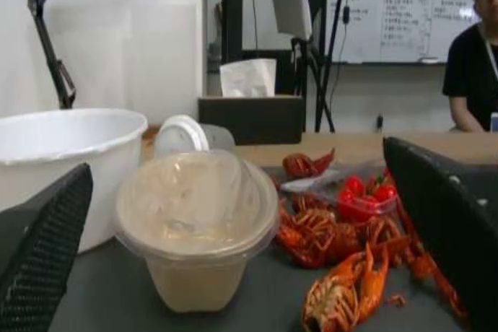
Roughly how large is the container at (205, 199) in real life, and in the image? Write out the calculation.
True span: about 14.7 cm
Edge pixels: (152, 278), (235, 157)
Span in the image = sqrt((235 - 152)^2 + (278 - 157)^2) = 147 px
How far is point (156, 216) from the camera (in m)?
0.29
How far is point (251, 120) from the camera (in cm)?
75.2
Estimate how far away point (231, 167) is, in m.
0.39
